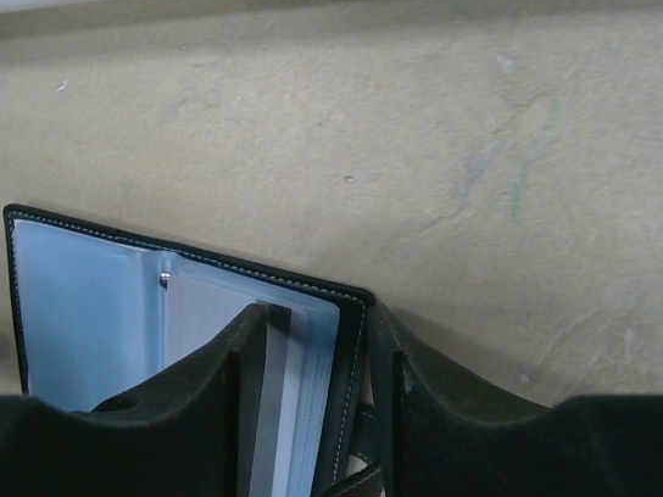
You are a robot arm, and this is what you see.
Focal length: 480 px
Under 20 centimetres from the camera, point (374, 316)? Yes.
Find the depth of the black card holder at (82, 307). Roughly is fine. Say it as you would aloud. Nineteen centimetres.
Tell me how far into the scene point (216, 437) sits, measured from the camera. Roughly is fine. Say it as you would aloud. Eight centimetres.
Length of the straight line joining point (479, 301) and the black card holder at (82, 307)? Roughly is fine. Say it as you would aloud. Fifteen centimetres.
